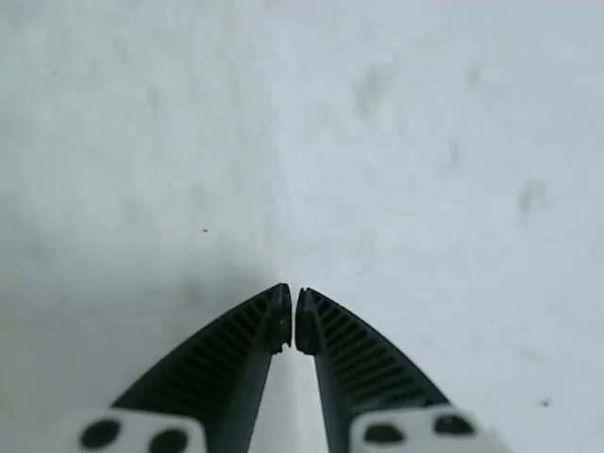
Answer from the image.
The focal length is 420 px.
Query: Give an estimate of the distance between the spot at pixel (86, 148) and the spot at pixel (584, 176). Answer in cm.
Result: About 18.7 cm
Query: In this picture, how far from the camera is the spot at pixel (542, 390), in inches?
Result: About 6.5 in
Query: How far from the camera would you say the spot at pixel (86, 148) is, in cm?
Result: About 12.6 cm
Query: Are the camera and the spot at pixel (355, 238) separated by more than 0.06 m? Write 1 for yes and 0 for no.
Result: 1
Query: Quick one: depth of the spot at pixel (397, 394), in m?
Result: About 0.088 m
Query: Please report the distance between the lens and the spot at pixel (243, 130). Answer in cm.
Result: About 13.9 cm
